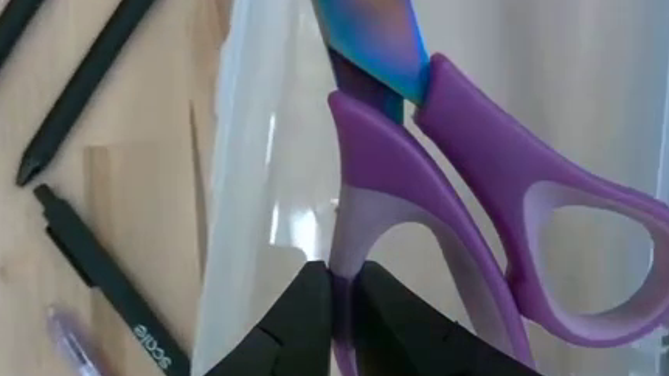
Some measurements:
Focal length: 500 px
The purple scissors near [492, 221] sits 10.0 cm from the camera.
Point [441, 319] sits 7.8 cm from the camera.
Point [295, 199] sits 18.5 cm from the camera.
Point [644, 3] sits 16.9 cm from the camera.
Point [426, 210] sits 9.5 cm from the camera.
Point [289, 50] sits 19.1 cm from the camera.
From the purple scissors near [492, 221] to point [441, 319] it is 2.9 cm.
